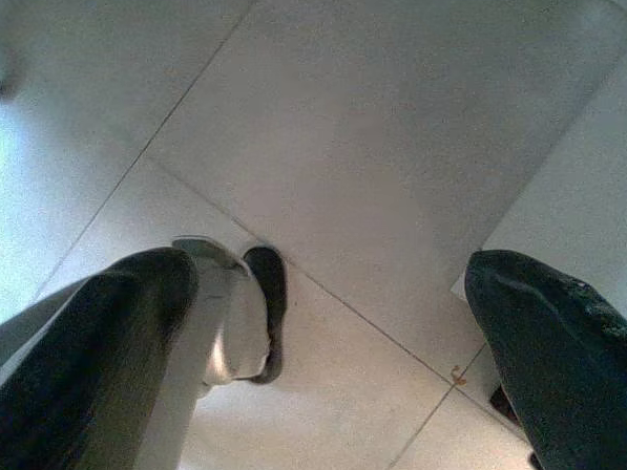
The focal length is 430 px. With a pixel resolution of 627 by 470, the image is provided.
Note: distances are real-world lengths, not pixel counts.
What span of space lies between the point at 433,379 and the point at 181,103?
0.538 metres

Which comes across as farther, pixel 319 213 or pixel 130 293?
pixel 319 213

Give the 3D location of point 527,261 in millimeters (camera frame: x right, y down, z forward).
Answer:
(42, 5, 83)

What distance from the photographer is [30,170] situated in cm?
62.8

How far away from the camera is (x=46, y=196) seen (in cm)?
62.7

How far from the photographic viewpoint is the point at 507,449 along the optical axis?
1.954ft

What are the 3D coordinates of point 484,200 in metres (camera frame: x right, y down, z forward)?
(0.240, -0.048, 0.594)

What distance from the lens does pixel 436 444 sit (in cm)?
60.3

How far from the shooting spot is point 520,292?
0.253ft

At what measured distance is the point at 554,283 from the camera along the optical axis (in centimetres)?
7.3

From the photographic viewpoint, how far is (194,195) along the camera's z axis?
0.618 m

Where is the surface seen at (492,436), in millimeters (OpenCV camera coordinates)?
(250, 283, 597)

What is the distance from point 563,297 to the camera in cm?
6.9

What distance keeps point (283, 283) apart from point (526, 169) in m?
0.377

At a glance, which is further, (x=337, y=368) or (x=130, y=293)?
(x=337, y=368)

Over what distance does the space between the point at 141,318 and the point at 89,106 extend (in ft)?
2.161

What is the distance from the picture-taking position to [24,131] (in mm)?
628

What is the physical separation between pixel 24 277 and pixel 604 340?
29.02 inches

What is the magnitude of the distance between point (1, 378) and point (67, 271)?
0.649 meters

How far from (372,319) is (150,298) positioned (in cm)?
55.4

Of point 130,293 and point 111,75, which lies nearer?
point 130,293
